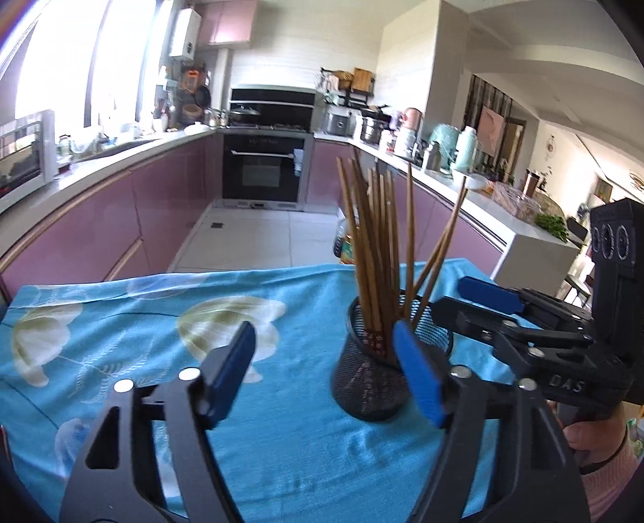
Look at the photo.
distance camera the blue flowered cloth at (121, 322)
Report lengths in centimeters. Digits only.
21.6
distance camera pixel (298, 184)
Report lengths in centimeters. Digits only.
225.2
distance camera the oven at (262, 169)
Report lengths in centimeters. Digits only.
212.8
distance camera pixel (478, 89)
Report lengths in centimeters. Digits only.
234.8
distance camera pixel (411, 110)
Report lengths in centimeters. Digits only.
138.8
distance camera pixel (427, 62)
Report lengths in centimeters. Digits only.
125.1
